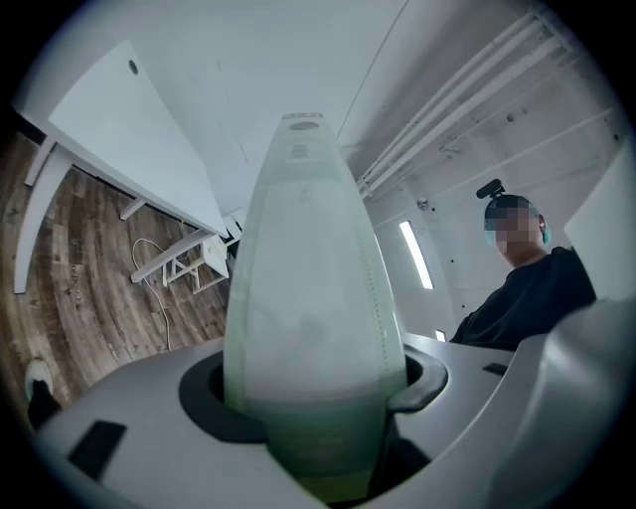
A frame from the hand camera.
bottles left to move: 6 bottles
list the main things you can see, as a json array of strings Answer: ["white desk", "pale translucent bottle-like object", "gray gripper with black parts", "person in a dark top", "wood-look floor", "white cable", "ceiling light", "white pipes", "shoe"]
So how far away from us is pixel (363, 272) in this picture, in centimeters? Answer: About 8.1 cm.
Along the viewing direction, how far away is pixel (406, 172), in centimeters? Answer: Estimated at 159.9 cm.
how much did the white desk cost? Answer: can't tell from the photo
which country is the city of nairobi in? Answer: nairobi is in kenya.
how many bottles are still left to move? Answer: there are 6 bottles left to move.
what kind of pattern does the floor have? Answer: brown wood-grain planks
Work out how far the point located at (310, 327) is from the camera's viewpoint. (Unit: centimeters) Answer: It's 7.0 cm away.
